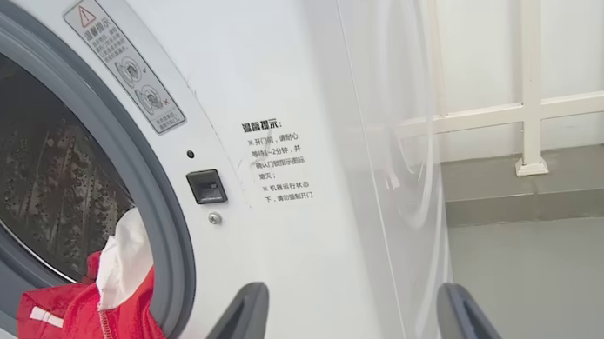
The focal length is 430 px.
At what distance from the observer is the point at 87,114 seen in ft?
0.870

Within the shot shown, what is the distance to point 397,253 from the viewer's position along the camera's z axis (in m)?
0.297

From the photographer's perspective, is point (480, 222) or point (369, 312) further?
point (480, 222)

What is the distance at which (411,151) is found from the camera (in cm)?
37.2

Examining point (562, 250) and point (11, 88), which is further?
point (562, 250)

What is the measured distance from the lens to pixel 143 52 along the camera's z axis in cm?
23.7

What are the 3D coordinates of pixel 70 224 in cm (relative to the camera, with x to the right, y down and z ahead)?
(-28.6, 7.0, 54.8)

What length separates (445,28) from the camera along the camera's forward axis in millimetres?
817

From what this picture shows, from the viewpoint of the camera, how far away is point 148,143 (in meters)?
0.266

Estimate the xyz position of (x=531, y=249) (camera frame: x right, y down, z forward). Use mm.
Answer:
(448, 154, 786)

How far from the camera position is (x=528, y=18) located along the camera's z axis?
0.748 metres

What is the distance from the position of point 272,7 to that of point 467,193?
78.9 cm

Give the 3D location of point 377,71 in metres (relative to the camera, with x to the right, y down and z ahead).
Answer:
(0.049, -0.062, 0.283)

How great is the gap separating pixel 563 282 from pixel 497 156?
0.333 meters

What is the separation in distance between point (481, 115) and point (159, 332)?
746 mm

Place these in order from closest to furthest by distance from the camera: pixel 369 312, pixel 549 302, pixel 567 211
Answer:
pixel 369 312, pixel 549 302, pixel 567 211

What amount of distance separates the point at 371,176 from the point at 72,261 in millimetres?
404

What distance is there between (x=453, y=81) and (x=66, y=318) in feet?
2.493

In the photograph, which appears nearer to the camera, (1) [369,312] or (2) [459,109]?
(1) [369,312]

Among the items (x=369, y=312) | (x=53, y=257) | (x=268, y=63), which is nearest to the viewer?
(x=268, y=63)

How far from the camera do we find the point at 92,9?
23.7 centimetres

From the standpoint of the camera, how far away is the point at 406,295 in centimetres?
31.5

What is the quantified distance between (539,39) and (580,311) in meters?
0.483
